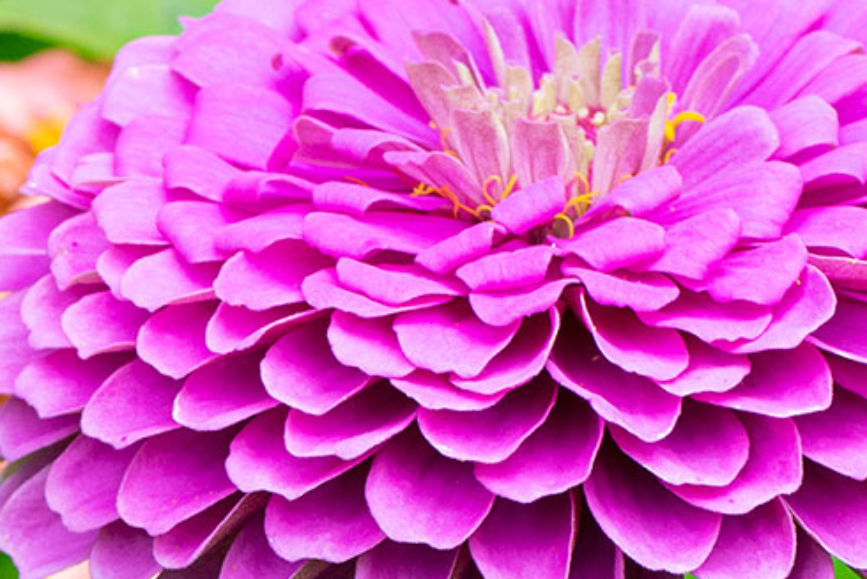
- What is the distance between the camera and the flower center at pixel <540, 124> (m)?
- Around 0.221 m.
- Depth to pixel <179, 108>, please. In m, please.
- It's about 0.229 m away.
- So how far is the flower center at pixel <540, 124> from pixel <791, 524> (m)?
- That's roughly 0.040 m.
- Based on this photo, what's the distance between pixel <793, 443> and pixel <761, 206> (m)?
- Just about 0.020 m.
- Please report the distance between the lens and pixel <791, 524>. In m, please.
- It's about 0.205 m away.
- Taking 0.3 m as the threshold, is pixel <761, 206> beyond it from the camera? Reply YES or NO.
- NO
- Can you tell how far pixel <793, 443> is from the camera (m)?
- Roughly 0.203 m.
